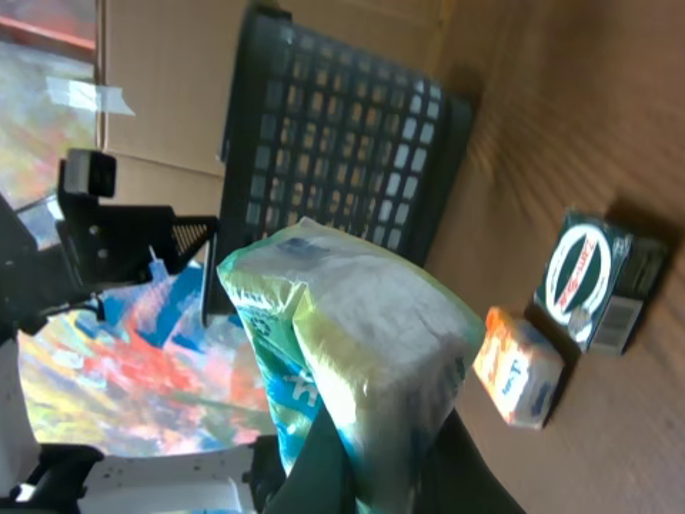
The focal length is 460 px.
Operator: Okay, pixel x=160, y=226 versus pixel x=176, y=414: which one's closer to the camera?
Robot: Pixel x=160, y=226.
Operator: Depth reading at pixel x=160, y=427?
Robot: 133.5 cm.
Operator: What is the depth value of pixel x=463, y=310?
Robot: 8.3 cm.
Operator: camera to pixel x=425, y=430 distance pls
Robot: 7.1 cm.
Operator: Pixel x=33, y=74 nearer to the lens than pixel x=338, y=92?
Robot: Nope.
